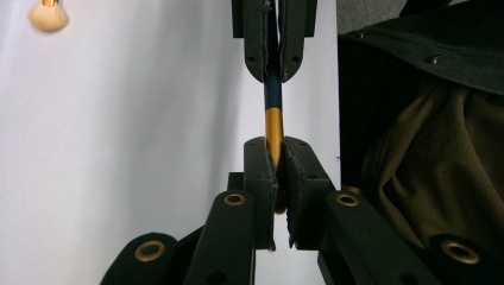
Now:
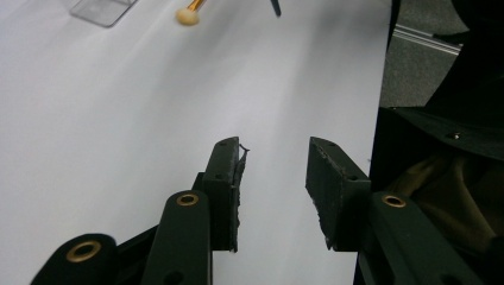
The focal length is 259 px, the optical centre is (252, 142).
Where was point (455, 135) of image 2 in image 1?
[434, 60]
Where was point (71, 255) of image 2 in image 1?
on the gripper
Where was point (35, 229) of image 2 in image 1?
out of view
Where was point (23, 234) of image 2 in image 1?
out of view
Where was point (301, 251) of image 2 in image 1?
out of view
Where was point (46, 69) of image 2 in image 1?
out of view
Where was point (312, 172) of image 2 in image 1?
on the gripper
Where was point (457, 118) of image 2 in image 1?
[433, 34]
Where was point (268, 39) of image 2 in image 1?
[170, 14]
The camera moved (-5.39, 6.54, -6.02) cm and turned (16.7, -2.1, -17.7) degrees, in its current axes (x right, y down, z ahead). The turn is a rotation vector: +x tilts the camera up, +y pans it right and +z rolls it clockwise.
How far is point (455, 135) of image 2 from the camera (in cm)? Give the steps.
Match in image 1: (434, 60)
Lens distortion: small
With the camera's turn undone = (434, 60) rotated by (-16.7, 2.1, 17.7) degrees = (450, 196)
Shift in y = 196 - 135 = 61 px
Pixels from centre = 196 - 142 = 54 px
Depth = (focal length * move down - pixels from centre * move ahead) / shift = (259 * 6.54 - 54 * (-6.02)) / 61 = (1693.86 - (-325.08)) / 61 = 2018.94 / 61 = 33.1 cm
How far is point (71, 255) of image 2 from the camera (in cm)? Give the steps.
Match in image 1: it moves with the camera, so can't triangulate
Depth by eye ≈ 5.3 cm
